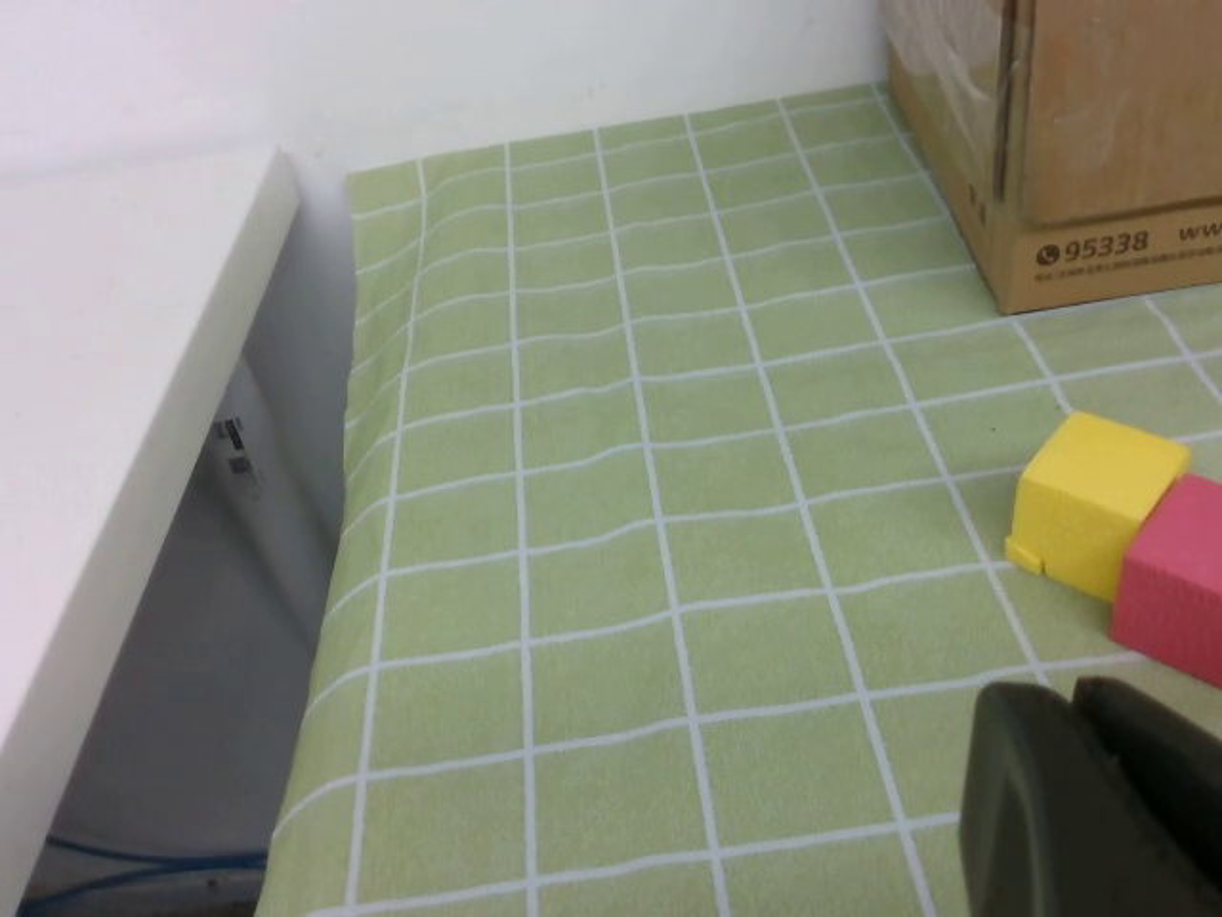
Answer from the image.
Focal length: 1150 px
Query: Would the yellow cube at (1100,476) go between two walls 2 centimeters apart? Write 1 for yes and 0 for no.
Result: 0
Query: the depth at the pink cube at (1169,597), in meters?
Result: 0.301 meters
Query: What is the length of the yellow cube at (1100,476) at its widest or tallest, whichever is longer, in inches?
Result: 1.9 inches
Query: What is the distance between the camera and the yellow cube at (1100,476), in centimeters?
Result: 32.5 centimeters
